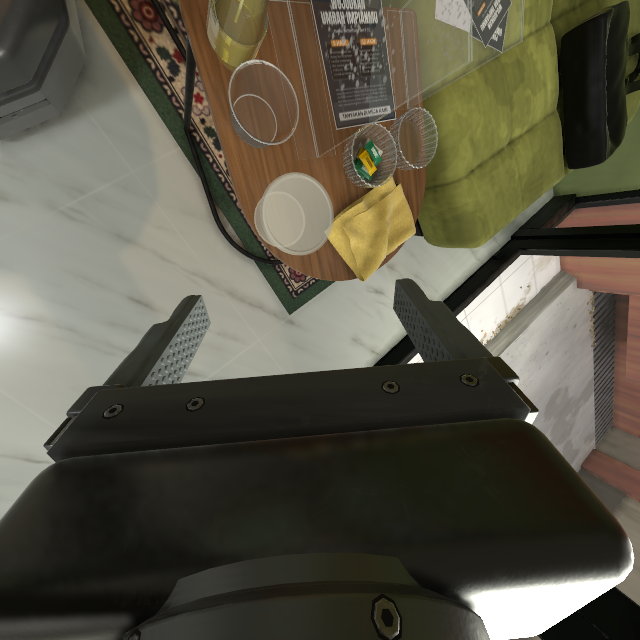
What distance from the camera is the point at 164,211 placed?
0.780 m

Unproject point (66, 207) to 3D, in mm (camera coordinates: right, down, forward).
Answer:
(-635, -282, 688)

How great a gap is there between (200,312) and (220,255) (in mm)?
789

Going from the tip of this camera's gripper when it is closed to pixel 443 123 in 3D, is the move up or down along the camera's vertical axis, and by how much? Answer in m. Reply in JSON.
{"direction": "up", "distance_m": 0.491}

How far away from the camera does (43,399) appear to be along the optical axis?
0.759 meters

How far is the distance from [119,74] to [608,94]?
1402 millimetres

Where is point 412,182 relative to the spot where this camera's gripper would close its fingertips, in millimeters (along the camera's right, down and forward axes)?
(211, -286, 429)

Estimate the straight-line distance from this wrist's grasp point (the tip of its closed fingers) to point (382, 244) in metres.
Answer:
0.443

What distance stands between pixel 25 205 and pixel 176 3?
62.2 centimetres

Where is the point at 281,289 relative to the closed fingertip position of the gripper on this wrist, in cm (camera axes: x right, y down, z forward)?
(-12.7, -9.8, 82.0)

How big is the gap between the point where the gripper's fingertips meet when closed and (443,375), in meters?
0.103

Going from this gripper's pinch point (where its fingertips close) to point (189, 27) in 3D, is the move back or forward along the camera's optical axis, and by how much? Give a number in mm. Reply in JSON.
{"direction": "forward", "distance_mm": 209}

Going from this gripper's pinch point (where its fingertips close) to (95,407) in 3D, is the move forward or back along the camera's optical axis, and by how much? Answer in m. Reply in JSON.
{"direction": "back", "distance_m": 0.092}

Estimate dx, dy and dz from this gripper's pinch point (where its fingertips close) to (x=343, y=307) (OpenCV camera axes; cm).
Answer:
(10.8, -4.0, 96.3)

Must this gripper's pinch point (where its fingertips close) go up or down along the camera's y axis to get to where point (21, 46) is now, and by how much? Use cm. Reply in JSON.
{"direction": "up", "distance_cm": 43.3}

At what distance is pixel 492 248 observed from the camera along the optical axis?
1.457 m

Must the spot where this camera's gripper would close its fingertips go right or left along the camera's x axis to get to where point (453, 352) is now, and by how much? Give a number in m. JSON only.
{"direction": "right", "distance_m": 0.061}

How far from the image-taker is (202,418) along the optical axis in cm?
6.6

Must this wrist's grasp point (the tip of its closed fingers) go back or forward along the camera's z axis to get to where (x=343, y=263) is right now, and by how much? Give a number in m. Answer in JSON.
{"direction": "forward", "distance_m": 0.401}

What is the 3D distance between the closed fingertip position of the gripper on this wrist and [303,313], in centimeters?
89.0
